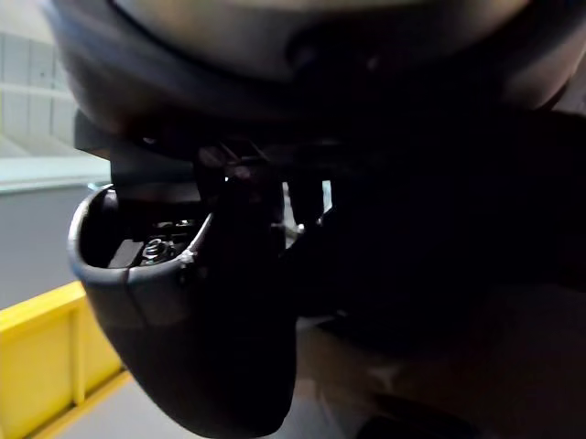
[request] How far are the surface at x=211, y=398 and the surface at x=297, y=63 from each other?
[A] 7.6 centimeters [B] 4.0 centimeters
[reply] [A] 7.6 centimeters
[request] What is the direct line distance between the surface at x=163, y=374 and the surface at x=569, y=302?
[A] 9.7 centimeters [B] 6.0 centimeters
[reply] [A] 9.7 centimeters
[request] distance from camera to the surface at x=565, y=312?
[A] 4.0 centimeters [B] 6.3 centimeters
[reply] [B] 6.3 centimeters
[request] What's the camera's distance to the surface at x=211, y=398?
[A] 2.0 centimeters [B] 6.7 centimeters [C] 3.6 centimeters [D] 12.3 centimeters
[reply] [B] 6.7 centimeters
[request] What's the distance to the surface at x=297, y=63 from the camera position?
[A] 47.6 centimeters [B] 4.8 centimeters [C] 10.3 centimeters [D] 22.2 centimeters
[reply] [B] 4.8 centimeters
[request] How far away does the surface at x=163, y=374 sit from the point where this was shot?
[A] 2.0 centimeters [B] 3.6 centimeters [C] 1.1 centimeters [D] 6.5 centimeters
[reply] [D] 6.5 centimeters
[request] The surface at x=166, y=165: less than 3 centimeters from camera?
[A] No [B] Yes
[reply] [A] No
